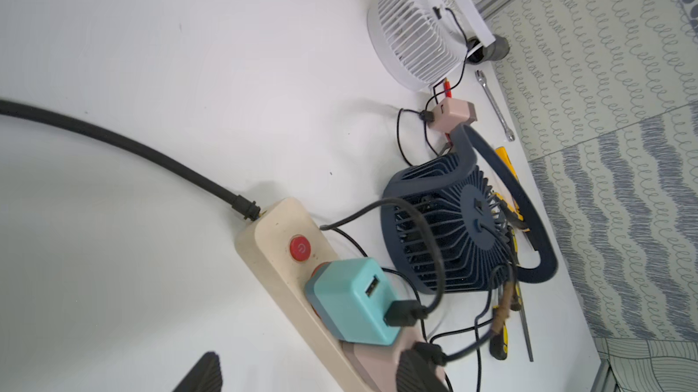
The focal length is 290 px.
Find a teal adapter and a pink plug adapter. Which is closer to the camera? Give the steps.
Teal adapter: at (348, 290), depth ≈ 15.0 cm
Pink plug adapter: at (453, 112), depth ≈ 37.5 cm
Comparison: 15.0 < 37.5
Closer to the camera: teal adapter
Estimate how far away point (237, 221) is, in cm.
20.5
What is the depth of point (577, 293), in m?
0.604
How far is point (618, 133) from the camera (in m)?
0.536
